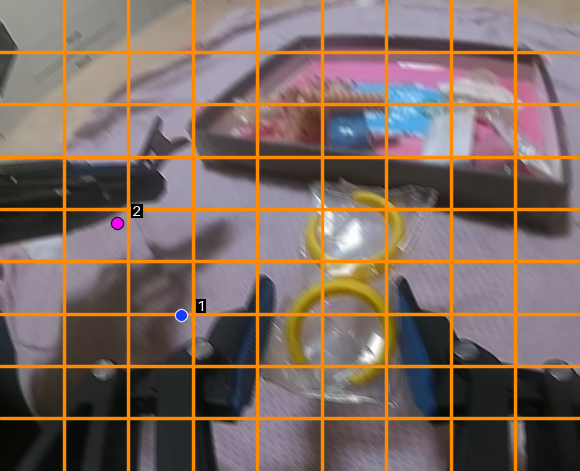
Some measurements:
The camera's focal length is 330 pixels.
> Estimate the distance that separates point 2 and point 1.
13.2cm
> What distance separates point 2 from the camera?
27.8cm
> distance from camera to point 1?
20.2cm
